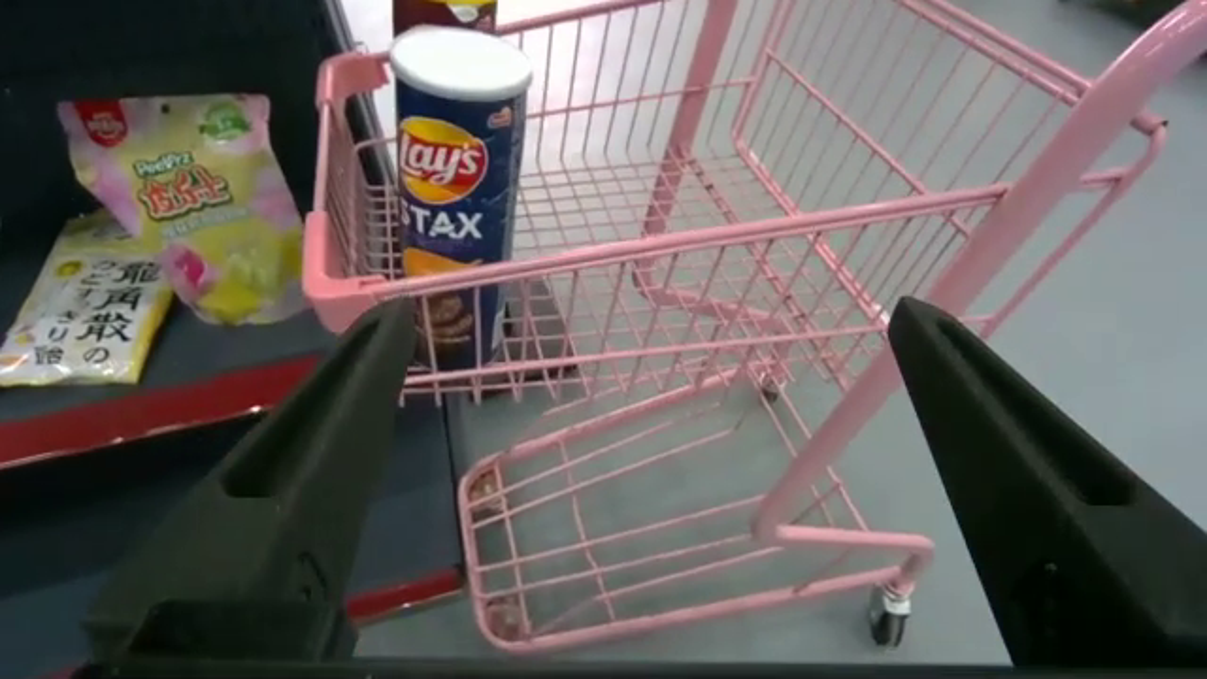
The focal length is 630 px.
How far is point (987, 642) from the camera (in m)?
0.881
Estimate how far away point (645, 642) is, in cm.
87.7
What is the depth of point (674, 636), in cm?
88.3
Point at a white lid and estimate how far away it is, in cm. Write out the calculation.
Position in the image: (462, 65)
Edge pixels: (389, 53), (533, 74)
Apparent size = sqrt((533 - 389)**2 + (74 - 53)**2) = 146 px
Real size ~ 6.6 cm
Distance = focal length * real size / apparent size = 630 * 6.6 / 146 = 28.5 cm
